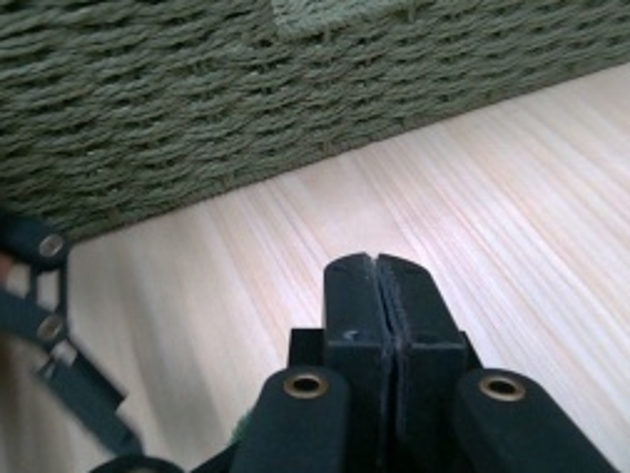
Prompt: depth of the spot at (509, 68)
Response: 28.3 centimetres

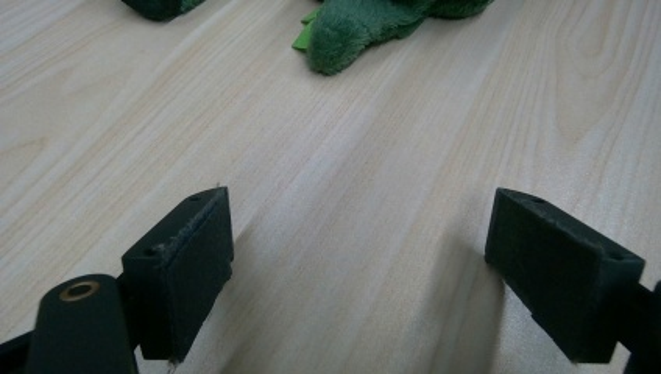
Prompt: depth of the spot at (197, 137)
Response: 12.5 centimetres

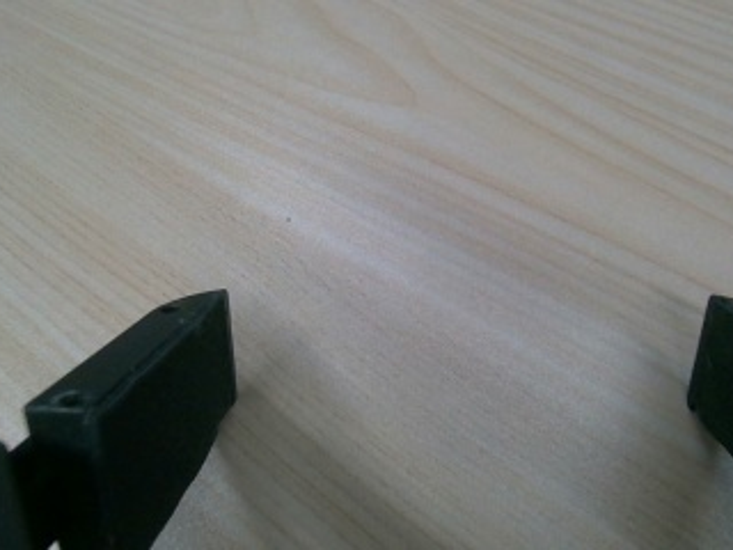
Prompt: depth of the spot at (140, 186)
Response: 12.7 centimetres

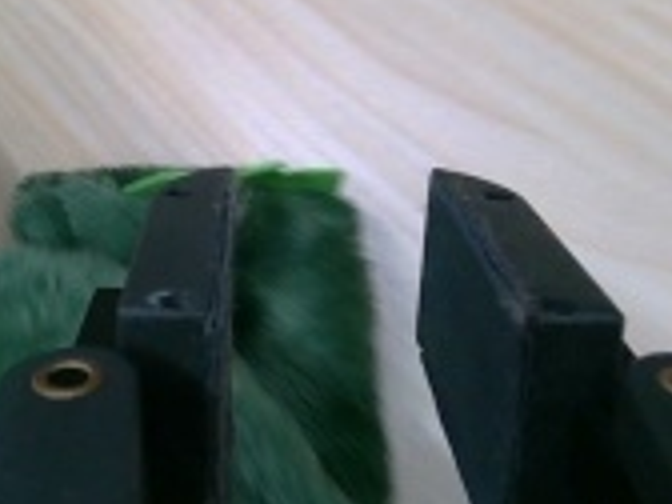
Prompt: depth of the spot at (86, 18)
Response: 25.4 centimetres

